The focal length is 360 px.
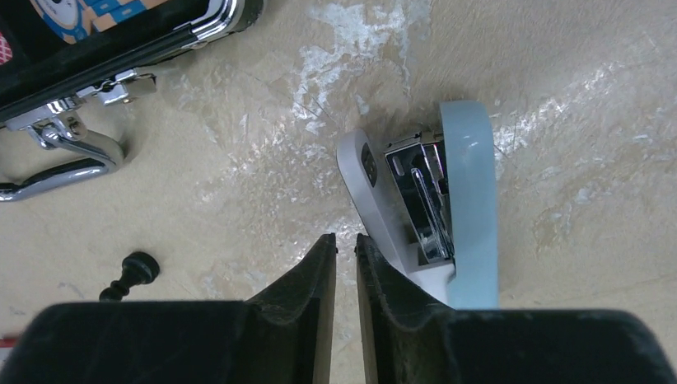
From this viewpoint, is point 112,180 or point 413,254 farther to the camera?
point 112,180

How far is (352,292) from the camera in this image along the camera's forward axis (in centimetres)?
19.5

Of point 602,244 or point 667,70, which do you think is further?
point 602,244

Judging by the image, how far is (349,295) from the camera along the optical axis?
7.72 inches

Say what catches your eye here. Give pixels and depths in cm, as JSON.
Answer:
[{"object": "pale-blue stapler", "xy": [465, 185], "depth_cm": 11.8}]

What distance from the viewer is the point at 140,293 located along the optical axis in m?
0.232

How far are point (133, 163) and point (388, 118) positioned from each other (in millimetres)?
131

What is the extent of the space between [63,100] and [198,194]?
69mm

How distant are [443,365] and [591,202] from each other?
14.9 centimetres

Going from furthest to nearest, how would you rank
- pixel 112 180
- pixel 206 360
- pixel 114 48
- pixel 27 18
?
pixel 112 180, pixel 27 18, pixel 114 48, pixel 206 360

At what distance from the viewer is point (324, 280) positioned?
9.7cm

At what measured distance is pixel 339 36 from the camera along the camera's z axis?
0.136 m

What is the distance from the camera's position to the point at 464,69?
0.435ft

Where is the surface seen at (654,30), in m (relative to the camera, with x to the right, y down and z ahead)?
(0.105, -0.053, 0.115)

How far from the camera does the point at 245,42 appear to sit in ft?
0.475

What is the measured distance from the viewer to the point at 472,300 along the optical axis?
143mm

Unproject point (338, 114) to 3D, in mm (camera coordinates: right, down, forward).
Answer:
(0, -32, 150)

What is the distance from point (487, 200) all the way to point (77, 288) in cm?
26.7
